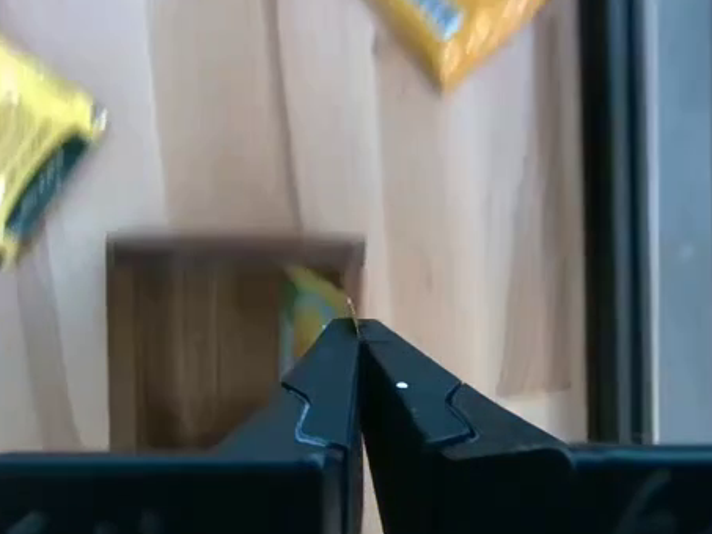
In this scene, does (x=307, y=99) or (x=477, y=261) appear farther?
(x=477, y=261)

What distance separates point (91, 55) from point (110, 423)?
137 millimetres

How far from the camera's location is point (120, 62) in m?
0.180

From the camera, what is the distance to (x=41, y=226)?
17.7 cm

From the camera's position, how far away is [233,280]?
19.4cm

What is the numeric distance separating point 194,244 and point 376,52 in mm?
107

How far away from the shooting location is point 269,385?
201mm

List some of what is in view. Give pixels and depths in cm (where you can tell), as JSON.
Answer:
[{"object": "brown rectangular wooden tray", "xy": [194, 341], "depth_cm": 19.1}, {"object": "small yellow paper tea sachet", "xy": [316, 313]}]

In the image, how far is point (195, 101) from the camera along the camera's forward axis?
18.9cm

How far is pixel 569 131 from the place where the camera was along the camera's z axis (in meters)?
0.239

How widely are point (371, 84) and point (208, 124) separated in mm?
69

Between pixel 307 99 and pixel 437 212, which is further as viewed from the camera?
pixel 437 212

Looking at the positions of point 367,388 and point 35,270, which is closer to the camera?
point 367,388

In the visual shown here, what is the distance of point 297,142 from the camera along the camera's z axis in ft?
0.664

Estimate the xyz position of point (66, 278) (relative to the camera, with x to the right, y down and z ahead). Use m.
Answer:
(-0.108, 0.004, 0.181)

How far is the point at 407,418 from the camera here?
71 millimetres

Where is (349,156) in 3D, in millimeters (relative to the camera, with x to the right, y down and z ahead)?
(-3, -46, 209)

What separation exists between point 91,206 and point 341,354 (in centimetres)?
14.0
